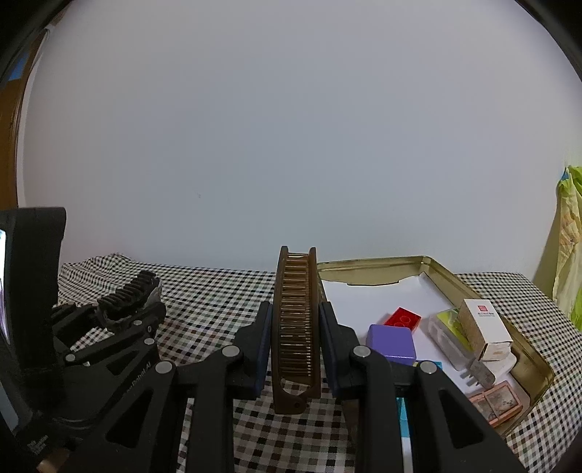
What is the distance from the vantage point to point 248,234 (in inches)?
14.86

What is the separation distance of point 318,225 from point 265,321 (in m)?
0.274

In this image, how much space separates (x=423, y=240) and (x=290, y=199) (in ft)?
0.772

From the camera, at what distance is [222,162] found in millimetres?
339

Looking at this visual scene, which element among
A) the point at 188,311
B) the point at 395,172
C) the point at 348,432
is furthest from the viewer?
the point at 395,172

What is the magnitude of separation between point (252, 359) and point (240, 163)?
0.326 meters

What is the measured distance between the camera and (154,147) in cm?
34.4

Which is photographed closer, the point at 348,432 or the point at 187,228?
the point at 348,432

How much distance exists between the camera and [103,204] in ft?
1.326

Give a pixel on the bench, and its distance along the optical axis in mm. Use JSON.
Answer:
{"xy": [218, 291], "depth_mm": 323}

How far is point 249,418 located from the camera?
0.461 feet

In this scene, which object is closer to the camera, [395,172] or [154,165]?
[395,172]

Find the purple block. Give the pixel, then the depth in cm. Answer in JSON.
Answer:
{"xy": [391, 344], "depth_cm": 14.6}

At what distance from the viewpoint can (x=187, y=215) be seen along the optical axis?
383 millimetres

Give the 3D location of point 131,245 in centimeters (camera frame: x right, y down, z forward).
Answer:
(-38.1, -1.0, 42.6)

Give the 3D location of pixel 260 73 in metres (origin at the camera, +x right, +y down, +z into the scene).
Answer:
(-0.052, -0.276, 0.267)

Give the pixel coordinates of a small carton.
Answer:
(484, 328)

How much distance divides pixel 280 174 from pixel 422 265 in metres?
0.263

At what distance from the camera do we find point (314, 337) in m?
0.095

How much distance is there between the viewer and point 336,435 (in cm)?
12.5

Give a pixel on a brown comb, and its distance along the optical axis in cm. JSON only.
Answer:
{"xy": [295, 317], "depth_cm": 10.2}
